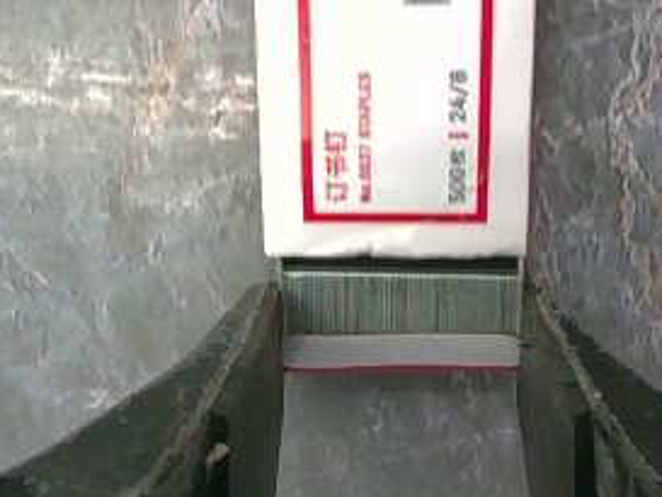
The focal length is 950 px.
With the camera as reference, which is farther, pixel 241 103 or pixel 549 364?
pixel 241 103

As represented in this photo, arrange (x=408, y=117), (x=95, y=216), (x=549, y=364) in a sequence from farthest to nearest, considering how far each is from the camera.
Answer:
(x=95, y=216), (x=408, y=117), (x=549, y=364)

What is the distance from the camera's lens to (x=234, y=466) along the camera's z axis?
0.096 m

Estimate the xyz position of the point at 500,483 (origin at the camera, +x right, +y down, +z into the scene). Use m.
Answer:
(0.029, 0.040, 0.162)

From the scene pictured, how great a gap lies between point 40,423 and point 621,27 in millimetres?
115

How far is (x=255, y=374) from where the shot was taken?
0.114 meters

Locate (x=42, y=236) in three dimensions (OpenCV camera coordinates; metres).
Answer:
(-0.046, -0.002, 0.155)

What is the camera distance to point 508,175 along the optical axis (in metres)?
0.136

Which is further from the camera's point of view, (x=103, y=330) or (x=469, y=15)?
(x=103, y=330)

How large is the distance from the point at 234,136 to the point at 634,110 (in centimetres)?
6.1

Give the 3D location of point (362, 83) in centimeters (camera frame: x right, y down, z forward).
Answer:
(0.5, -2.3, 13.2)

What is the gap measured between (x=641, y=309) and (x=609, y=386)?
0.173ft

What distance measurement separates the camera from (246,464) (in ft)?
0.338

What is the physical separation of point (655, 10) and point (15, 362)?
11.7cm

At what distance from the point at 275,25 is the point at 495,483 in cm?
8.5

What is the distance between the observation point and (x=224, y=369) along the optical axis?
0.111m

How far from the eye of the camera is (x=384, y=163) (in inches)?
5.35

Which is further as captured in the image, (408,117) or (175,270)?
(175,270)

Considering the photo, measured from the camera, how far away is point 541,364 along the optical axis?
116 mm

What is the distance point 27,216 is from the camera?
15.5cm

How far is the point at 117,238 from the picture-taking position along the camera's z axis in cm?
15.4

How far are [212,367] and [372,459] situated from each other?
5.9 cm

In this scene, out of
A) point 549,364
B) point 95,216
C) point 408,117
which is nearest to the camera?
point 549,364
